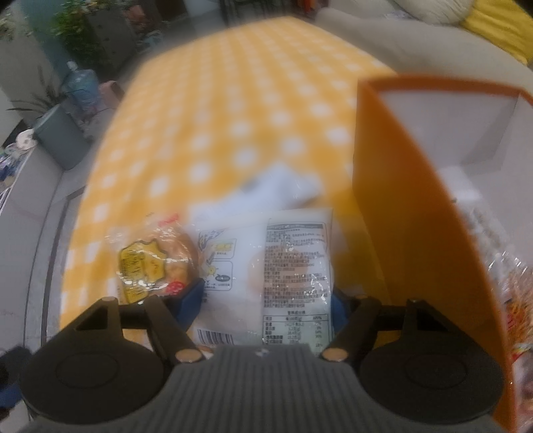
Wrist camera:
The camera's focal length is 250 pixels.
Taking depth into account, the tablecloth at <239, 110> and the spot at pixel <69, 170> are 1513 mm apart.
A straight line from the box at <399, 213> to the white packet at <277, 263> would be 79 mm long.
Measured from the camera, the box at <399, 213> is 130 mm away.
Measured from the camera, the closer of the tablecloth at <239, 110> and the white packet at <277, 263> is the white packet.
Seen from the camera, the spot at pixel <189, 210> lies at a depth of 254 mm.
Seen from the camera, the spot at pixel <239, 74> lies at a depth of 414 mm.
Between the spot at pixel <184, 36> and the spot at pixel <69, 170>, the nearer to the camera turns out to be the spot at pixel <69, 170>.
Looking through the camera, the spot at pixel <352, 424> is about 33 mm away.
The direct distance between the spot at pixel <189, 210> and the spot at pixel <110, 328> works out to 200 mm.
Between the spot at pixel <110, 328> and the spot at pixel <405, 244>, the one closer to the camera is the spot at pixel <110, 328>.
